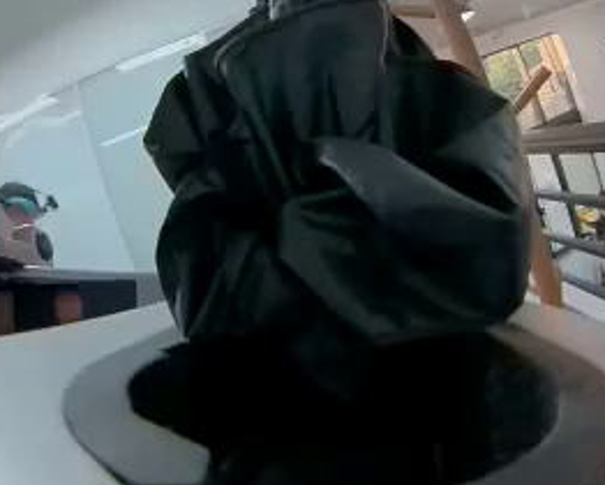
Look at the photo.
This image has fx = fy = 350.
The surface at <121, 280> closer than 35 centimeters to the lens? Yes.
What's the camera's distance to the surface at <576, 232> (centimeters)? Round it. It's roughly 565 centimeters from the lens.
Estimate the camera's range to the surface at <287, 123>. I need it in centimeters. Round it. 7 centimeters, roughly.
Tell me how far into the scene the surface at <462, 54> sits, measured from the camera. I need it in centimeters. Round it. It's 38 centimeters away.
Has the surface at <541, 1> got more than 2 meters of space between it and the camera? Yes.
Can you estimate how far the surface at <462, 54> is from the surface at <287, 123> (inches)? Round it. That's roughly 17 inches.
